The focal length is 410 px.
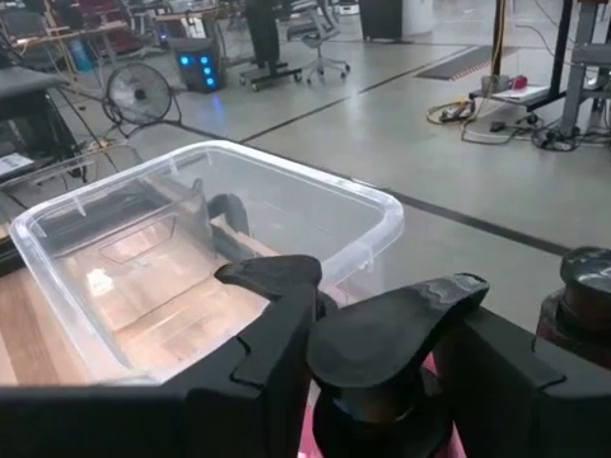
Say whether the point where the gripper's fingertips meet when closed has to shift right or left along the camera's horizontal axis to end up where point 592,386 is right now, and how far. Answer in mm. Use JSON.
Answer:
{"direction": "right", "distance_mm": 23}

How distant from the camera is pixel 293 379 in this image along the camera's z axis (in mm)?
77

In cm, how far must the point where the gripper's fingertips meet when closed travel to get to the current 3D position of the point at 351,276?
12.3

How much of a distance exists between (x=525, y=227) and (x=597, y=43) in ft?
3.848

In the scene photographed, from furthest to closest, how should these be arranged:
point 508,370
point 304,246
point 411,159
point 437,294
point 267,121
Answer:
point 267,121 > point 411,159 > point 304,246 > point 437,294 > point 508,370

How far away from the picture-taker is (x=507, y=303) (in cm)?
142.6

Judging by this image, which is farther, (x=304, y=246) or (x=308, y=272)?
(x=304, y=246)

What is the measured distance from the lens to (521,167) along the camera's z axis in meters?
2.210

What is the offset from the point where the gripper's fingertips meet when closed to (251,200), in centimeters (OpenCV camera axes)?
(-6.7, -4.5, 27.8)

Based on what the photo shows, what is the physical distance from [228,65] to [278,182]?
4.798 m

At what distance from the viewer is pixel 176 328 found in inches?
15.90

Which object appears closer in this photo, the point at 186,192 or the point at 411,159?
the point at 186,192

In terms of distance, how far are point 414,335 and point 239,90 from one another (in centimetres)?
476.3

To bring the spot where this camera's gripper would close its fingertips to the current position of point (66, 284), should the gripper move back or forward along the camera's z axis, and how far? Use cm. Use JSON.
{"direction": "forward", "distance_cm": 13.4}

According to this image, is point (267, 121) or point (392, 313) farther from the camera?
point (267, 121)

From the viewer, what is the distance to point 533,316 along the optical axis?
1356 mm

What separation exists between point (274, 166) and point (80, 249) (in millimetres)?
181

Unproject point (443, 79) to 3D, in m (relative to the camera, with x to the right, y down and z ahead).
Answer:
(1.298, -1.402, 3.766)

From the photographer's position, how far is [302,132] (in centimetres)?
319.0

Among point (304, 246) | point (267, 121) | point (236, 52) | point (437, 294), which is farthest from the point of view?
point (236, 52)

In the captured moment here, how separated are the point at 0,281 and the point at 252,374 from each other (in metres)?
0.581

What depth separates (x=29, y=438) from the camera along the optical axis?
1.47 inches

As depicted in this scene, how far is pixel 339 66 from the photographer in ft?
14.757

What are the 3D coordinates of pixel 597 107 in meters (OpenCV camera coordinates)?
(1.829, -0.762, 2.437)

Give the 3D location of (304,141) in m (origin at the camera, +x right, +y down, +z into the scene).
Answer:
(0.001, -0.641, 3.034)

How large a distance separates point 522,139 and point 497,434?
282.9 centimetres

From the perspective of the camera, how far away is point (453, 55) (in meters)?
4.401
